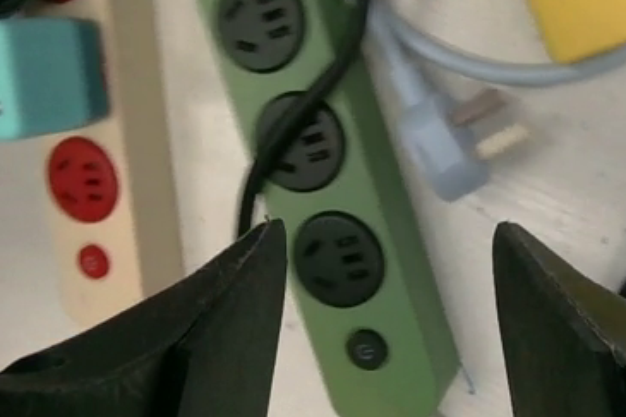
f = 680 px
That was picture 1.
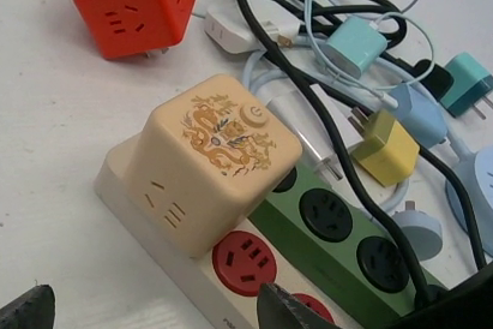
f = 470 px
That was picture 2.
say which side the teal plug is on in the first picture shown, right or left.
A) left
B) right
A)
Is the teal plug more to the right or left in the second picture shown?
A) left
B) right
B)
